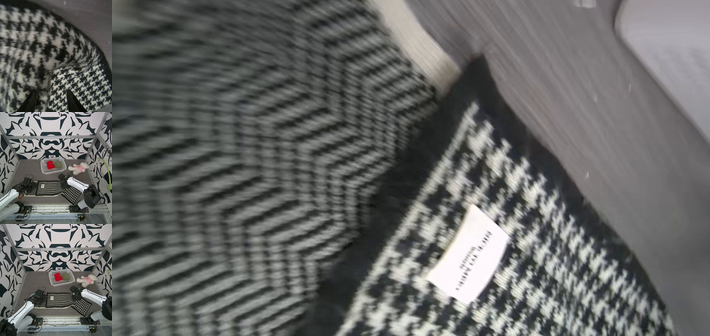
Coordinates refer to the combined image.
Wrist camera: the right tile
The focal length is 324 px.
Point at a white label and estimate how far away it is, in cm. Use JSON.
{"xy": [469, 258], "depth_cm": 19.2}
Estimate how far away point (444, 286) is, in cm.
18.9
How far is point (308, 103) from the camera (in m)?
0.142
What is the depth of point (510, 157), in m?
0.190
